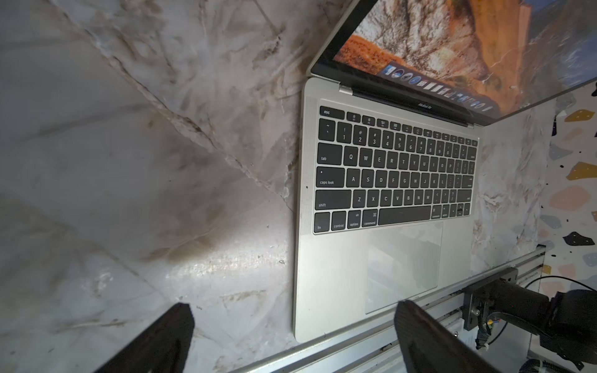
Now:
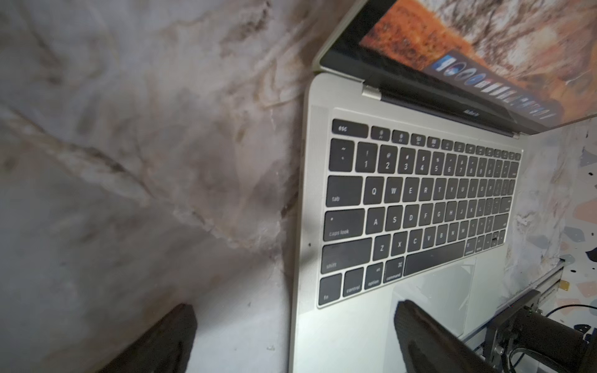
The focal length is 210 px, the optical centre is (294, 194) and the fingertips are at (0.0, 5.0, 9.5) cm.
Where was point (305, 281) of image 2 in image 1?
[304, 213]
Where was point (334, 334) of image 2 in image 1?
[325, 257]
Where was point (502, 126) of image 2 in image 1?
[456, 118]
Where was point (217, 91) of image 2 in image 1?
[250, 88]
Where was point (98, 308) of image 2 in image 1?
[183, 211]
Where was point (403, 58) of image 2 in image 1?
[361, 67]
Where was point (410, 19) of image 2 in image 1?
[359, 45]
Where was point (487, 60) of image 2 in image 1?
[416, 67]
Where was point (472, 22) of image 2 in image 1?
[396, 46]
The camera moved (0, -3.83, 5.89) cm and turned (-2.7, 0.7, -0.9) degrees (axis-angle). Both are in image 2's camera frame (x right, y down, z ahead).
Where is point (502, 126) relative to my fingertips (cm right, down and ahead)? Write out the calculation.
Match in image 1: (456, 118)
Lens distortion: small
With the camera's turn undone = (456, 118) rotated by (2.7, -0.7, 0.9) degrees = (456, 110)
Shift in x = 456 - 502 = -46 px
Pixels from centre = 456 - 294 = 162 px
Depth = (focal length · move right - pixels from centre · move ahead) / shift = (210 · 0 - 162 · 5.89) / (-46) = (0 - 954.18) / (-46) = -954.18 / (-46) = 20.7 cm
Right of the camera ≈ 20.6 cm
Down from the camera ≈ -6.3 cm
From the fingertips = (right, down, depth) - fingertips = (20.6, -6.3, 20.7) - (0.0, 5.0, 9.5) = (20.6, -11.3, 11.2) cm
Would closing now pinch that exact spot? no
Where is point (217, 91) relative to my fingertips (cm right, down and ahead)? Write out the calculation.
Match in image 1: (250, 88)
Lens distortion: small
With the camera's turn undone = (250, 88) rotated by (2.7, -0.7, 0.9) degrees = (248, 74)
Shift in x = 248 - 217 = 31 px
Pixels from centre = 248 - 294 = -46 px
Depth = (focal length · move right - pixels from centre · move ahead) / shift = (210 · 0 - (-46) · 5.89) / 31 = (0 - (-270.94)) / 31 = 270.94 / 31 = 8.7 cm
Right of the camera ≈ -3.2 cm
Down from the camera ≈ -4.0 cm
From the fingertips = (right, down, depth) - fingertips = (-3.2, -4.0, 8.7) - (0.0, 5.0, 9.5) = (-3.2, -9.0, -0.8) cm
Would closing now pinch that exact spot? no
